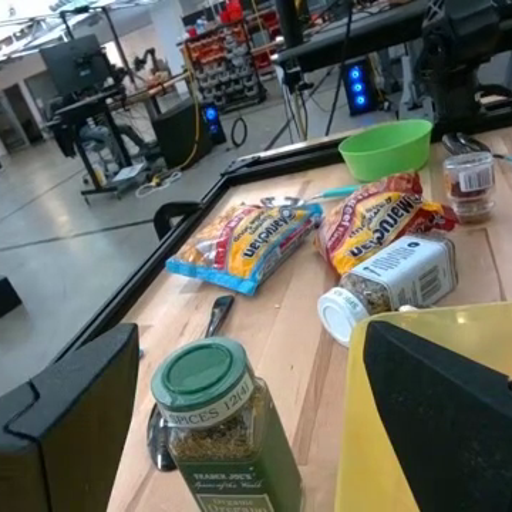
Query: In camera terms, does the TCP go up or down to point at the green-lidded jar at pixel 229,448?
Result: down
Query: From the wrist camera view, is the spice jar at pixel 407,276 on the gripper's left side? Reply YES or NO.
Result: NO.
Query: Along the gripper's forward direction, how far do the fingertips have left to the spice jar at pixel 407,276 (cm)? Digits only.
Result: 20.7
Query: Tell me whether the jaws would still fall short of the packet at pixel 232,253 once pushed 10 cm along their axis. Reply YES or NO.
Result: YES.
